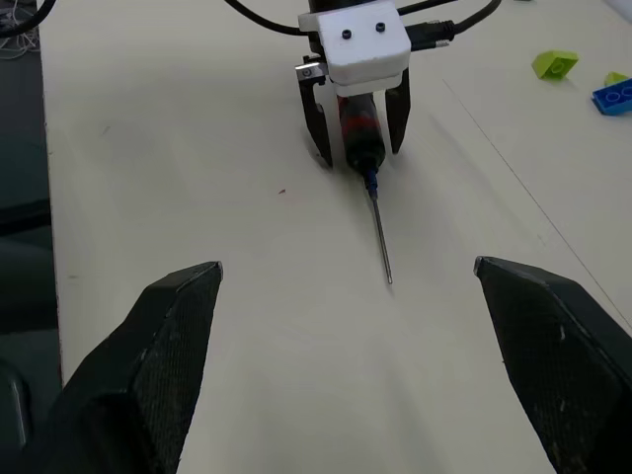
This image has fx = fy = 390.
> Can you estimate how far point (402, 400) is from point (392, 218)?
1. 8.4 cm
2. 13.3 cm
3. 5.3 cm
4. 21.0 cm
2. 13.3 cm
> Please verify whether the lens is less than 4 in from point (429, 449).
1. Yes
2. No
2. No
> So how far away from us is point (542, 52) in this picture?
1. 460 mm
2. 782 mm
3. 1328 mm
1. 460 mm
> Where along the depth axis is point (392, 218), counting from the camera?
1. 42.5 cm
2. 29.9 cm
2. 29.9 cm
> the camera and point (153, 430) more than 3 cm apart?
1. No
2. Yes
2. Yes
